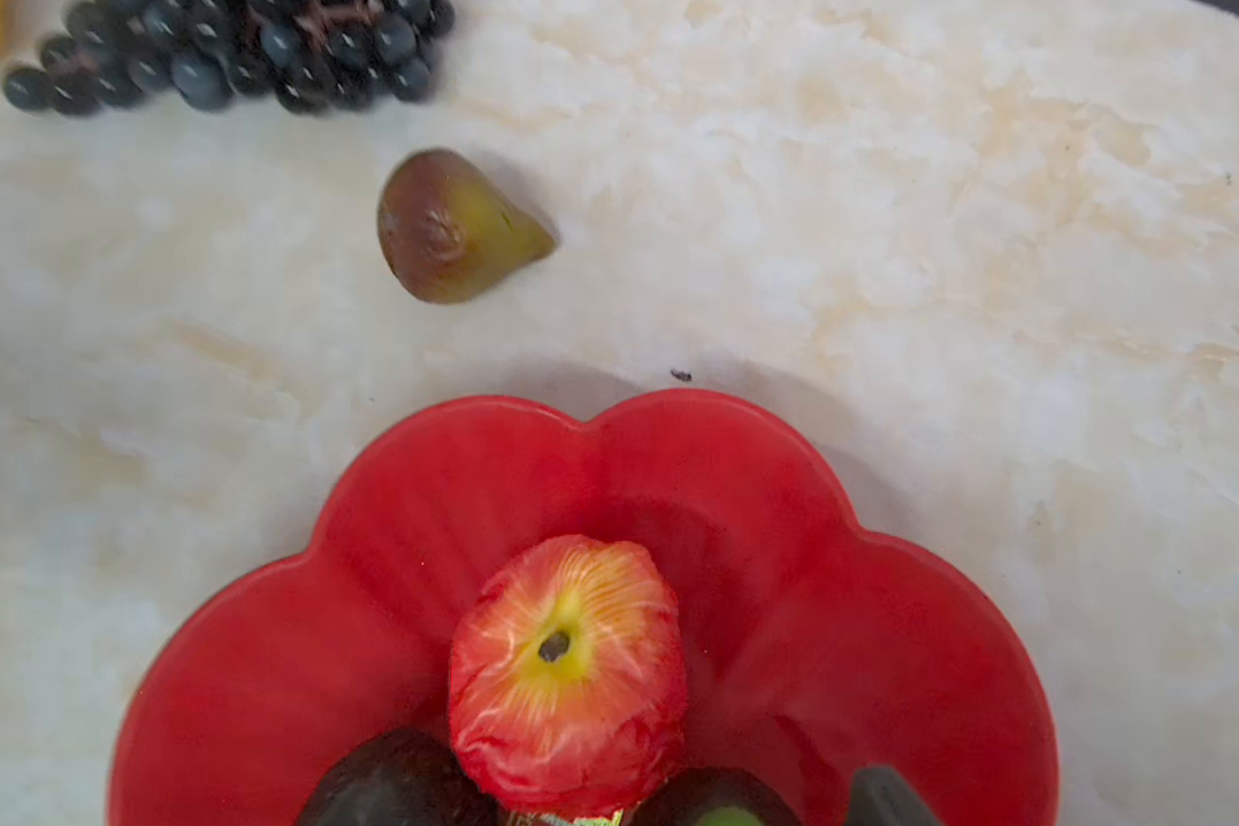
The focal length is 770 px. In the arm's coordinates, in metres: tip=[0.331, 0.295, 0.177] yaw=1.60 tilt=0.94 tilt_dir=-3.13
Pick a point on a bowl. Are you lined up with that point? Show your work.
Bowl: at (287, 673)
Spot straight below the gripper: (616, 816)
Offset right in the picture ≈ -0.095 m
Offset up in the picture ≈ 0.033 m
Picture right, in the arm's axes = (cos(yaw), sin(yaw)) = (cos(1.60), sin(1.60)) = (-0.029, 1.000)
Picture up, in the arm's axes = (-sin(yaw), cos(yaw)) = (-1.000, -0.029)
Move = offset right × picture right + offset up × picture up = -0.095 × (-0.029, 1.000) + 0.033 × (-1.000, -0.029) = (-0.030, -0.096) m
Target = tip + move = (0.331, 0.295) + (-0.030, -0.096) = (0.301, 0.199) m
Length of the move = √((-0.030)² + (-0.096)²) = 0.101 m
Lined up (within 0.02 m)? 0.101 ≥ 0.02, so no
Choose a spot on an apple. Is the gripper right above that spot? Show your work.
Apple: at (563, 662)
Spot straight below the gripper: (616, 816)
Offset right in the picture ≈ -0.014 m
Offset up in the picture ≈ 0.031 m
Picture right, in the arm's axes = (cos(yaw), sin(yaw)) = (cos(1.60), sin(1.60)) = (-0.029, 1.000)
Picture up, in the arm's axes = (-sin(yaw), cos(yaw)) = (-1.000, -0.029)
Move = offset right × picture right + offset up × picture up = -0.014 × (-0.029, 1.000) + 0.031 × (-1.000, -0.029) = (-0.031, -0.015) m
Target = tip + move = (0.331, 0.295) + (-0.031, -0.015) = (0.300, 0.280) m
Length of the move = √((-0.031)² + (-0.015)²) = 0.034 m
Lined up (within 0.02 m)? 0.034 ≥ 0.02, so no
